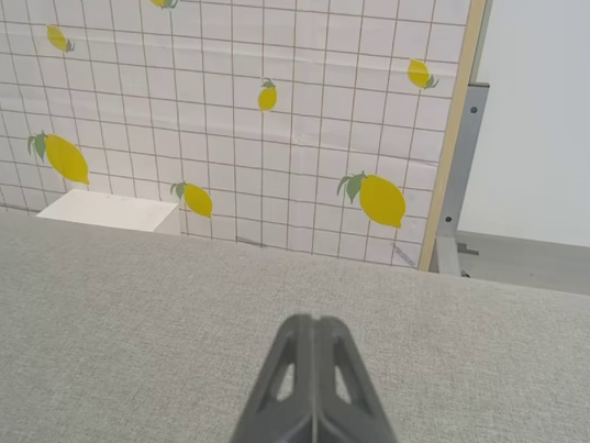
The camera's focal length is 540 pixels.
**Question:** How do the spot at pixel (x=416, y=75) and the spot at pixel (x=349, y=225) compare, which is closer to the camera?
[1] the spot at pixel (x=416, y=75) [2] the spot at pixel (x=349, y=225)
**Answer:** 1

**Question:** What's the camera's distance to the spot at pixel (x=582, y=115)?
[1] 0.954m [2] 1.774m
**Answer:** 1

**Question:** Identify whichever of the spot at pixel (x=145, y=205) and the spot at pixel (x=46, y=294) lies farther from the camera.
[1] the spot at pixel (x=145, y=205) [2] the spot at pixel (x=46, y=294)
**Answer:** 1

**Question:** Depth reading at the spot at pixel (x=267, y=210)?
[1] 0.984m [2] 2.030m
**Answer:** 1

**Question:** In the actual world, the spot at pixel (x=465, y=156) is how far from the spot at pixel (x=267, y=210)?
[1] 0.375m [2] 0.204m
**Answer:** 1

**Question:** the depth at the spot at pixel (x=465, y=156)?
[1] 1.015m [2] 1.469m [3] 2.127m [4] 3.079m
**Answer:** 1

